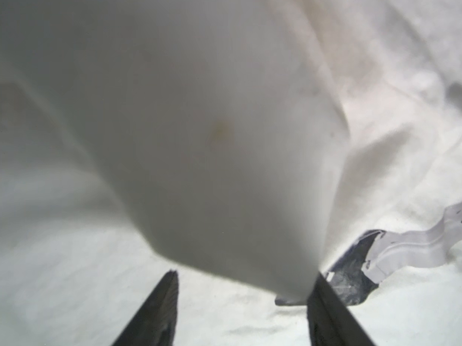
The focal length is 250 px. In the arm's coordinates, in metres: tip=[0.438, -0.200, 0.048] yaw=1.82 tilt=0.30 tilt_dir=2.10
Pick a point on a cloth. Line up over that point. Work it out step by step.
Cloth: pixel (425, 29)
Where the gripper would land: (222, 236)
Gap right in the picture: about 0.089 m
Gap up in the picture: about 0.085 m
Picture right, in the arm's axes = (cos(yaw), sin(yaw)) = (cos(1.82), sin(1.82)) = (-0.247, 0.969)
Picture up, in the arm's axes = (-sin(yaw), cos(yaw)) = (-0.969, -0.247)
Move = gap right * picture right + gap up * picture up = 0.089 * (-0.247, 0.969) + 0.085 * (-0.969, -0.247) = (-0.104, 0.065) m
New position = tip + move = (0.438, -0.200) + (-0.104, 0.065) = (0.334, -0.135) m
Distance to move = sqrt((-0.104)^2 + 0.065^2) = 0.123 m
Lined up before moving (within 0.02 m)? 0.123 >= 0.02, so no
